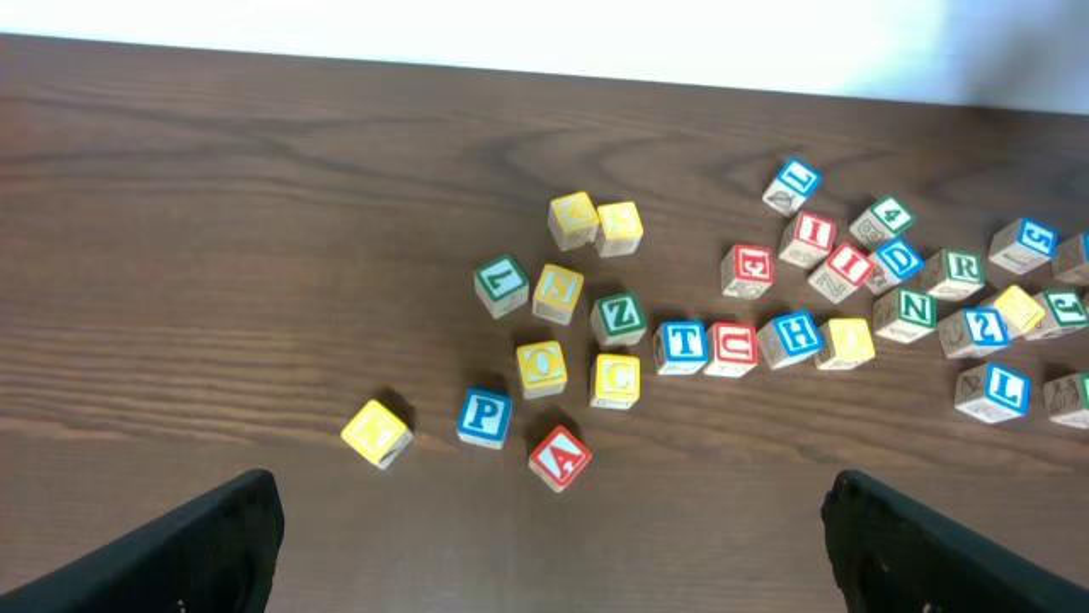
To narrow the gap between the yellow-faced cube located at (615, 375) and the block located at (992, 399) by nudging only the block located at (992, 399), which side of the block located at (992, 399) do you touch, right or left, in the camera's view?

right

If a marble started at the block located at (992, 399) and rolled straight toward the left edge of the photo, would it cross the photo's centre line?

yes

